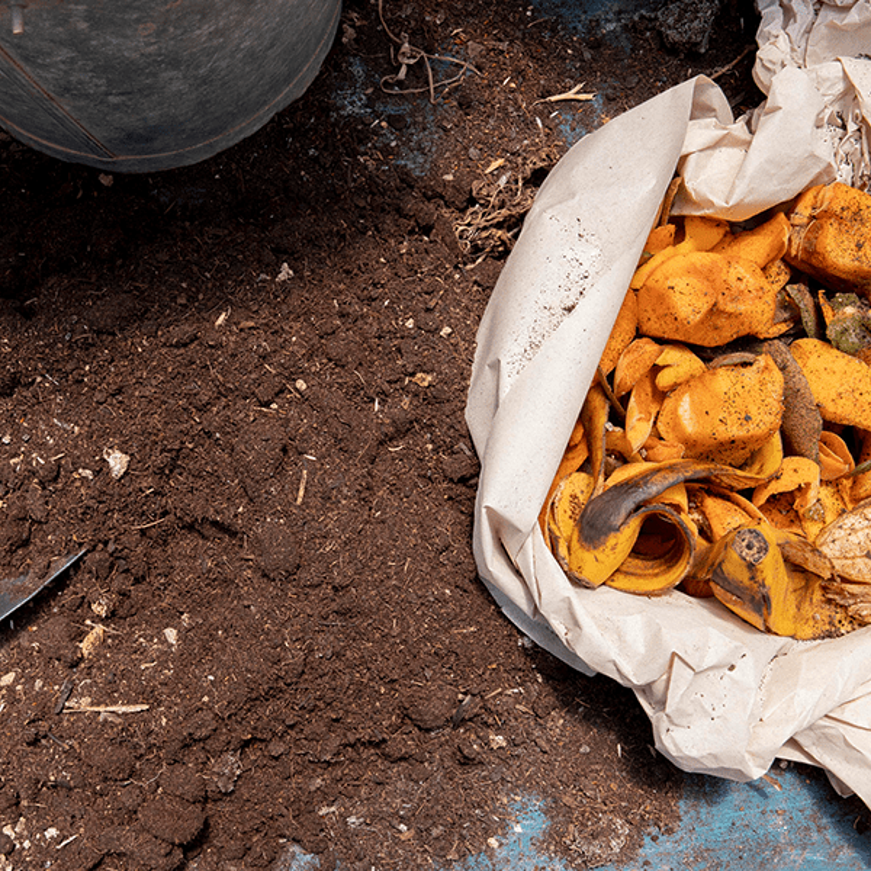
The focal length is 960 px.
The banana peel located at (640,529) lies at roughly 51.5 cm from the camera.
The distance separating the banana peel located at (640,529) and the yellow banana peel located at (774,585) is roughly 7.2 cm.
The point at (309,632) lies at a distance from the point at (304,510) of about 6.3 cm.
